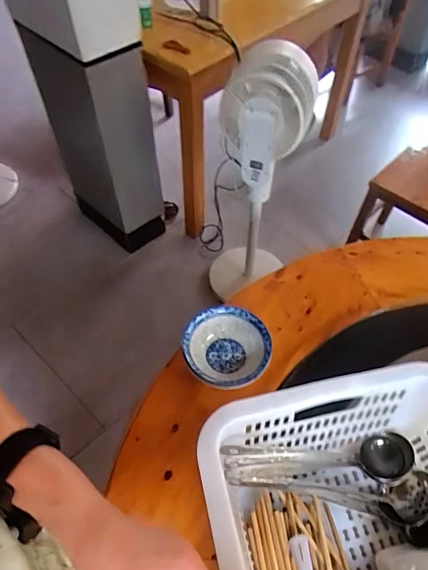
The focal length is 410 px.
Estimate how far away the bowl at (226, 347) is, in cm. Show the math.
Edge pixels: (180, 346), (271, 346)
True span ≈ 16.4 cm
Span in the image = 271 − 180 = 91 px
Depth = focal length × true span ÷ span in the image = 410 × 16.4 ÷ 91 = 73.9 cm
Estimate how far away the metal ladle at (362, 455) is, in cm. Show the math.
Edge pixels: (222, 460), (415, 456)
True span ≈ 27.3 cm
Span in the image = √((415 − 222)² + (460 − 456)²) = 193 px
Depth = focal length × true span ÷ span in the image = 410 × 27.3 ÷ 193 = 58.0 cm
